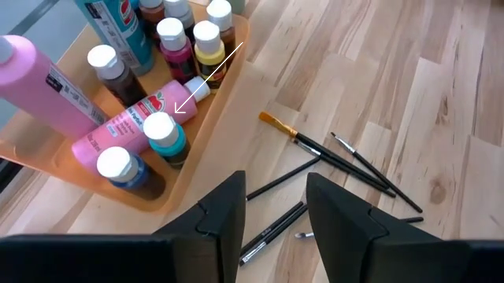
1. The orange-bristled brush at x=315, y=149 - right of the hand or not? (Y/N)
Y
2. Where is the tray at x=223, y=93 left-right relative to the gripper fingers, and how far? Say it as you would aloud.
Left five centimetres
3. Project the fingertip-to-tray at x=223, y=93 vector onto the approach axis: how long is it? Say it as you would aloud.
Twenty-one centimetres
